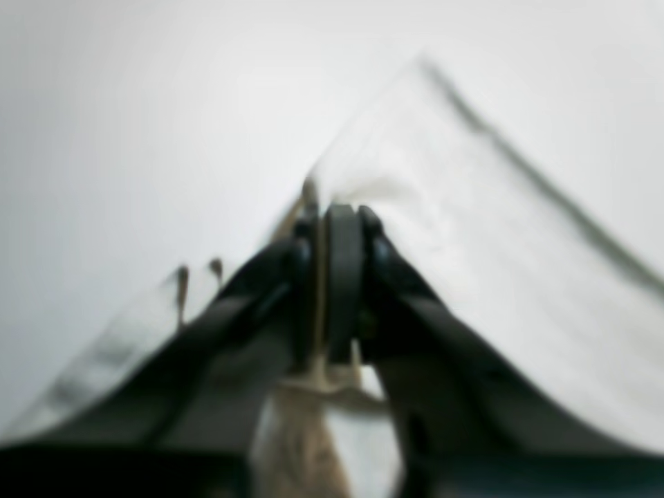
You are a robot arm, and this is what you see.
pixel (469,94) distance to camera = 8.1 inches.
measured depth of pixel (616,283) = 7.4 inches.
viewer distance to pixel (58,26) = 6.8 inches.
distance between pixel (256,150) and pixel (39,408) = 5.1 inches.
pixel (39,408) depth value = 5.1 inches.
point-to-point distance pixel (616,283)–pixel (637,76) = 5.6 inches.
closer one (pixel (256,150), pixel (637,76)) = Pixel (256,150).
